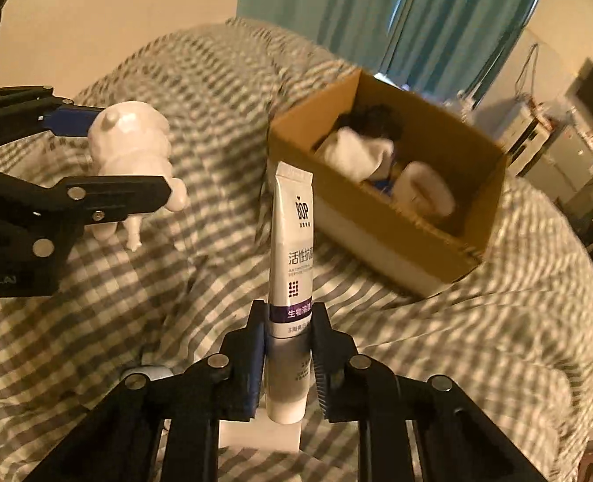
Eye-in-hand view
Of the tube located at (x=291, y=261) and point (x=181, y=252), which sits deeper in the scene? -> point (x=181, y=252)
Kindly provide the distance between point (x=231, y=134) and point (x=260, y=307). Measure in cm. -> 28cm
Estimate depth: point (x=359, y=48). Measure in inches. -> 58in
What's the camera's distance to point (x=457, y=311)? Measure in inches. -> 10in
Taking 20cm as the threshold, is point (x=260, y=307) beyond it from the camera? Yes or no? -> no
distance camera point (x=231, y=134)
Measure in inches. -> 13in
